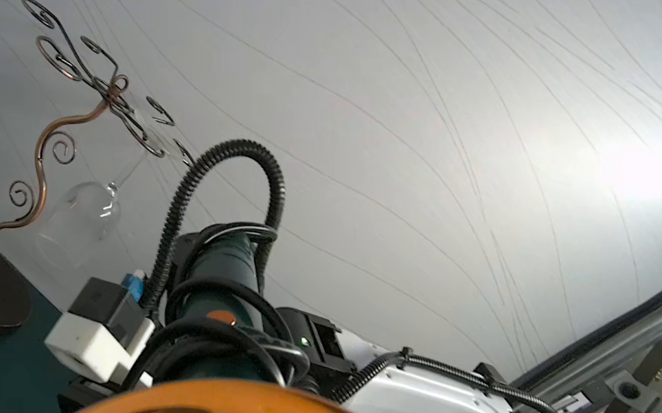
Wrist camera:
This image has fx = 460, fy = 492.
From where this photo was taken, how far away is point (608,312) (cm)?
Approximately 83.5 cm.
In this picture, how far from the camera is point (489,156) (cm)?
Approximately 75.4 cm.
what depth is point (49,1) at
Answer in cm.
Approximately 62.0 cm.
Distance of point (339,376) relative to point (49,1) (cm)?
Approximately 62.8 cm.
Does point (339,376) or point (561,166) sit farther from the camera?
Point (561,166).
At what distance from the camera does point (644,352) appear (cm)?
Approximately 83.8 cm.
